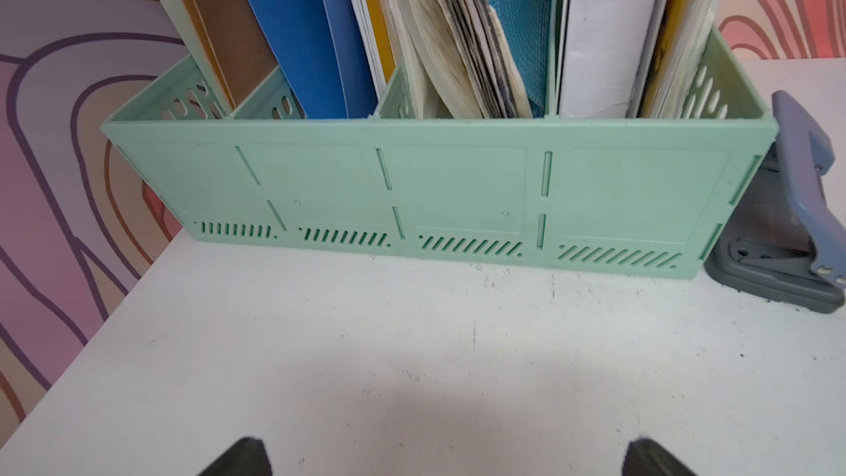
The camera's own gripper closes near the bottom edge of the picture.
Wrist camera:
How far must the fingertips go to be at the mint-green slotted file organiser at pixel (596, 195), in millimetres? 128
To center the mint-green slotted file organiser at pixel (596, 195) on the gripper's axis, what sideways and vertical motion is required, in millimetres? 71 to the right, then 30 up
